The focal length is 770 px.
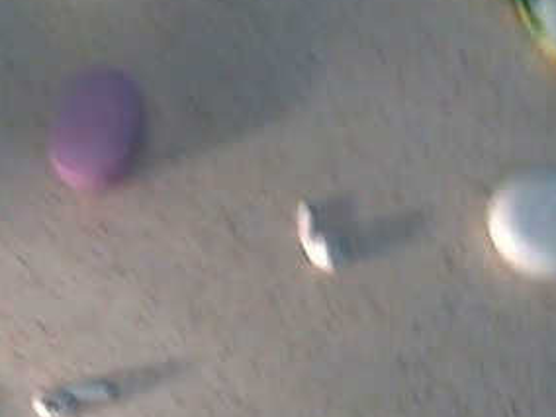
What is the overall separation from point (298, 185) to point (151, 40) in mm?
112

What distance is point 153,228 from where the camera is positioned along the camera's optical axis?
35.6cm

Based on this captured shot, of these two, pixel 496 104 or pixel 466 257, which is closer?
pixel 466 257

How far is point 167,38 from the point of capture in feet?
1.327

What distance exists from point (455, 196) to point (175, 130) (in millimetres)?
137

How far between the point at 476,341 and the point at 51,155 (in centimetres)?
20.5

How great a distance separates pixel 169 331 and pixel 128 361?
0.022 metres

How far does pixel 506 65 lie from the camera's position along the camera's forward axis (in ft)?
1.374

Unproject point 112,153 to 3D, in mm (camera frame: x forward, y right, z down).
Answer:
(343, -75, -25)

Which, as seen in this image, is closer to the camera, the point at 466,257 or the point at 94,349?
the point at 94,349

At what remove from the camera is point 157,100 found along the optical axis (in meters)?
0.387

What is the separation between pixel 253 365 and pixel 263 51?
0.167 metres

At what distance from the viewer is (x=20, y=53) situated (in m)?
0.391

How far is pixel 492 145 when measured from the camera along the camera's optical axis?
39.6 centimetres

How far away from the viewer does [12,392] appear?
31.4 centimetres

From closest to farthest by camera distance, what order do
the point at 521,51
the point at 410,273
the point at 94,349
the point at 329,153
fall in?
the point at 94,349 → the point at 410,273 → the point at 329,153 → the point at 521,51

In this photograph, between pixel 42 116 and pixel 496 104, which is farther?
pixel 496 104

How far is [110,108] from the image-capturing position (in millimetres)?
352

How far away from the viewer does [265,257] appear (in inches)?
14.02

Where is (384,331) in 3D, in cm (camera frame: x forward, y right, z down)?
(34.7, 4.6, 5.4)

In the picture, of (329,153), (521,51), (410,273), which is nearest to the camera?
(410,273)

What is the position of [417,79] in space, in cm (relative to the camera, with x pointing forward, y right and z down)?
(41.0, 6.9, -6.5)

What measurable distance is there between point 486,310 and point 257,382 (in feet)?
0.353
